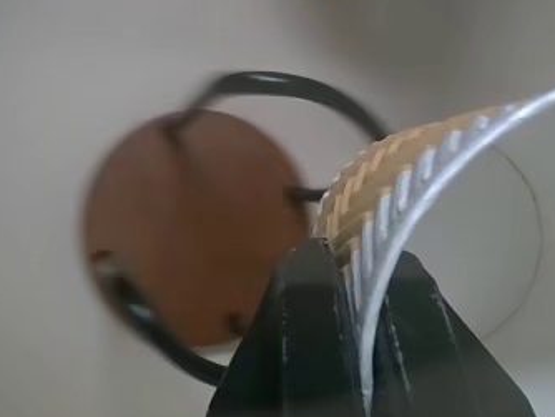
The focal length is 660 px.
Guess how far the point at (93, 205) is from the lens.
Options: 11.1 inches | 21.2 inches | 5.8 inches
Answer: 11.1 inches
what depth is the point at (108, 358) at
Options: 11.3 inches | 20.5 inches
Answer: 11.3 inches
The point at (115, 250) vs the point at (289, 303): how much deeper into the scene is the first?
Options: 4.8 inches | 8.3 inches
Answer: 8.3 inches
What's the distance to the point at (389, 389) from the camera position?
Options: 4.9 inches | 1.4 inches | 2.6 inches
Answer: 2.6 inches
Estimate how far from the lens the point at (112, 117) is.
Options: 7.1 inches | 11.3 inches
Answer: 11.3 inches
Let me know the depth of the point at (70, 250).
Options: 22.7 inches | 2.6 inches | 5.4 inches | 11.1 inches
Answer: 11.1 inches
